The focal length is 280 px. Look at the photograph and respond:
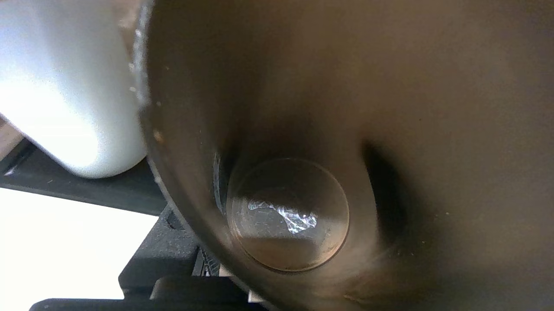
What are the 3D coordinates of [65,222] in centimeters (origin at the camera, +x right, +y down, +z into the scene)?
(-12.2, 3.5, 15.9)

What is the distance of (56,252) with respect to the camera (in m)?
0.149

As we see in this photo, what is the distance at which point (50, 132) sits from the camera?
0.139 metres

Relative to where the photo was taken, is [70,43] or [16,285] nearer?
[70,43]

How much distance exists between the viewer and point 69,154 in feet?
0.503

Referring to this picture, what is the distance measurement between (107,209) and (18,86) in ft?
0.256

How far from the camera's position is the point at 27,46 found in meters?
0.105

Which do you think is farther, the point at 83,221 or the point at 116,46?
the point at 83,221

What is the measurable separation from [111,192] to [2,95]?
2.91 inches

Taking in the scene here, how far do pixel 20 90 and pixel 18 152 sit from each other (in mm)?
99

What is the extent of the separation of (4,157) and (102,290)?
12.3cm

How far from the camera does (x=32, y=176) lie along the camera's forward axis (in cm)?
17.7

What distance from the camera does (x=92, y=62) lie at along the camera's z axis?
4.95 inches

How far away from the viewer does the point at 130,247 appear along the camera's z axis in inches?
6.10

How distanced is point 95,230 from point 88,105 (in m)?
0.071

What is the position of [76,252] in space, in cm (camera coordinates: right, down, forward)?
(-10.8, 4.9, 15.0)

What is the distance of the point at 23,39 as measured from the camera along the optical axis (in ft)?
0.336

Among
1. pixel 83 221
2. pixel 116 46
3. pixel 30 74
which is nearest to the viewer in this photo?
pixel 30 74

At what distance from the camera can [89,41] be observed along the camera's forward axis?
0.393 feet

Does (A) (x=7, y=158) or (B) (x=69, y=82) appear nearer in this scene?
(B) (x=69, y=82)

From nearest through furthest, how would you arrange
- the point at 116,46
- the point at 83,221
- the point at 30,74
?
the point at 30,74 < the point at 116,46 < the point at 83,221

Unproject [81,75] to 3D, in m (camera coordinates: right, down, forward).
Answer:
(-0.088, -0.039, 0.125)

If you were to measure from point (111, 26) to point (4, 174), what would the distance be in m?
0.131
